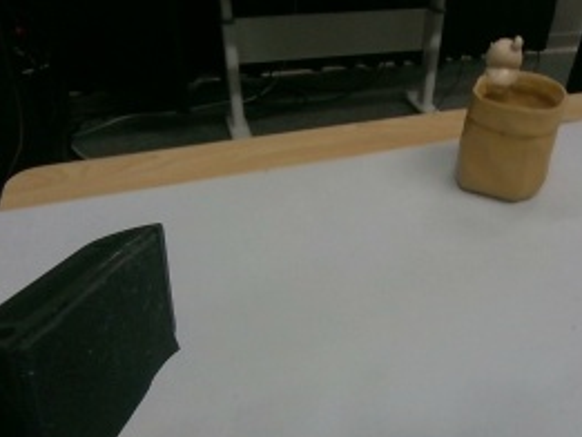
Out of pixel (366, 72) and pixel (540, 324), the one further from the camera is pixel (366, 72).
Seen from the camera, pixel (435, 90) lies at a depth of 2.09 m.
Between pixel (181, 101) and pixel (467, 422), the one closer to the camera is pixel (467, 422).
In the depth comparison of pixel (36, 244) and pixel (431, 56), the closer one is pixel (36, 244).
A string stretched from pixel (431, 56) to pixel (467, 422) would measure 1.78 m.
